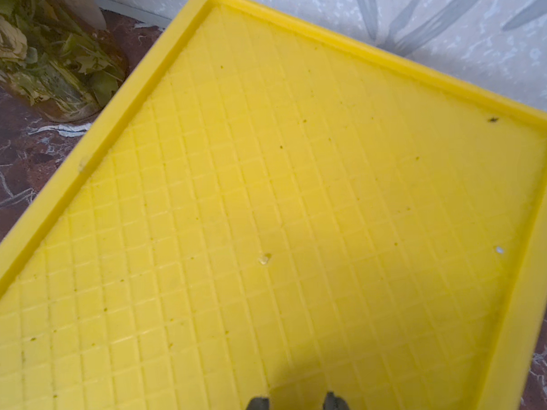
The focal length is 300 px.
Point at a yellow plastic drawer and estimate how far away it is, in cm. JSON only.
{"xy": [293, 230], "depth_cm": 12.1}
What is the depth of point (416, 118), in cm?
13.2
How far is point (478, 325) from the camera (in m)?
0.106
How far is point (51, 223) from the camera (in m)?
0.124
